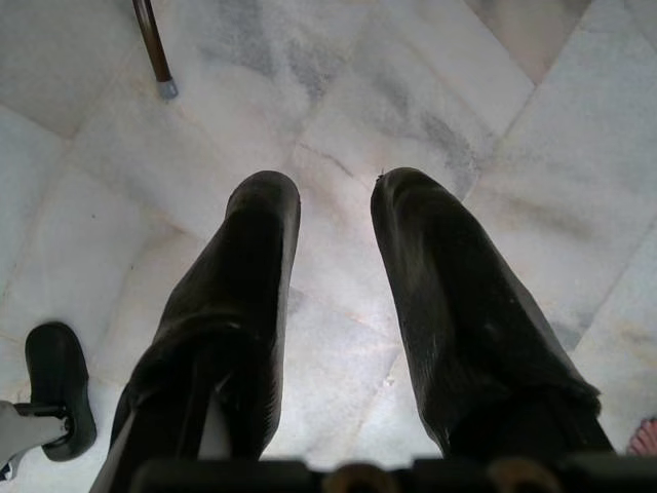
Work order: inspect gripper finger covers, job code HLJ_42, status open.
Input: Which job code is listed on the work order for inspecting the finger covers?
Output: The job code listed is HLJ_42.
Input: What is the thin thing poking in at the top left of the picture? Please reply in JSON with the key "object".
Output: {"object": "brown pole or leg with a grey tip"}
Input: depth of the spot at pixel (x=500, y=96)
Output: Roughly 69.5 centimetres.
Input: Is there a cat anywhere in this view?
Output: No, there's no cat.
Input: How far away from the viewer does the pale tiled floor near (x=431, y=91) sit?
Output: Estimated at 68.0 centimetres.
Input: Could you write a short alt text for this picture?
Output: Two dark, tapering gripper fingers point out over a pale, veined stone floor.
